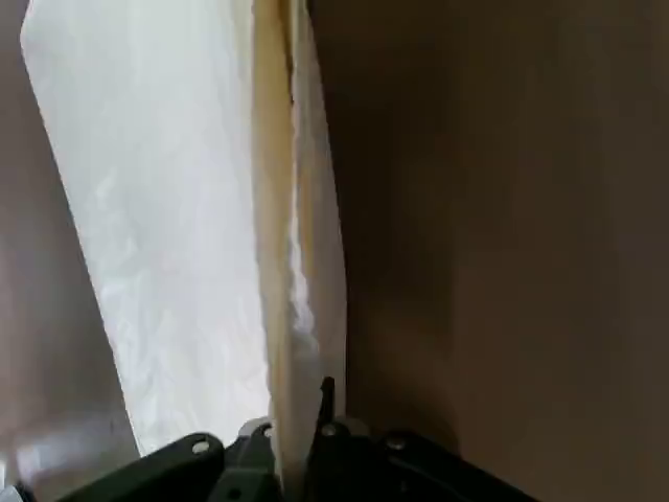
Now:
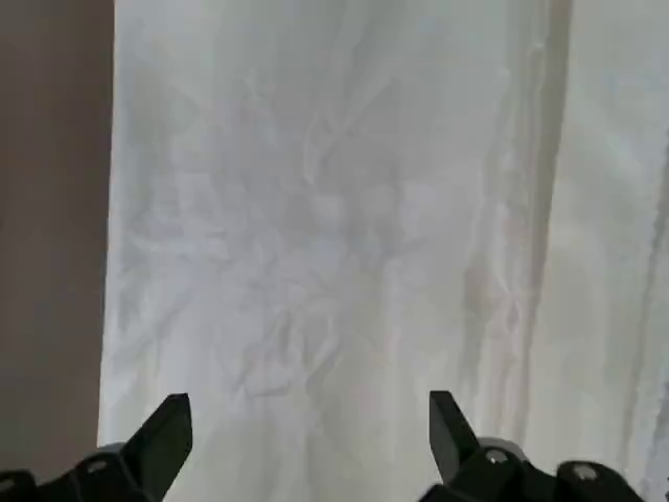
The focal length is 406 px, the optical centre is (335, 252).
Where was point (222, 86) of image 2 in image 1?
out of view
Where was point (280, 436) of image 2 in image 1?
out of view
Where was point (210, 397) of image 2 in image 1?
out of view
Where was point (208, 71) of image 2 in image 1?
out of view
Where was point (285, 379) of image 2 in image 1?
out of view
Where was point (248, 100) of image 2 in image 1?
out of view
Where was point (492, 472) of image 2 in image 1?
on the gripper
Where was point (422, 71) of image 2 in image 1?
out of view
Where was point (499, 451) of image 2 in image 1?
on the gripper
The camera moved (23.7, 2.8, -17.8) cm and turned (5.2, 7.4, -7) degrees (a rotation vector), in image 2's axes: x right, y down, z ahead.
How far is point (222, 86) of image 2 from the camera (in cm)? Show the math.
In image 1: out of view, so can't triangulate
Depth by eye ≈ 28.1 cm
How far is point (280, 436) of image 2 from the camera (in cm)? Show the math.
In image 1: out of view, so can't triangulate
Depth by eye ≈ 26.5 cm
